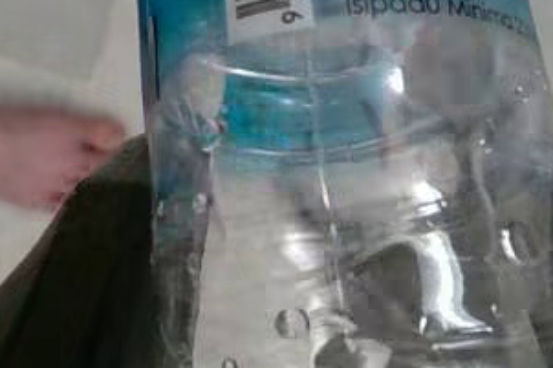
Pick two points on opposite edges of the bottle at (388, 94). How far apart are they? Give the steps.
Physical size ~ 4.5 cm
Edges: (146, 111), (546, 84)
Apparent size = sqrt((546 - 146)**2 + (111 - 84)**2) = 401 px
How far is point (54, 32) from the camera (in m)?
0.670
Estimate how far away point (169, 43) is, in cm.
8.2
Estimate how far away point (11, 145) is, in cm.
62.3
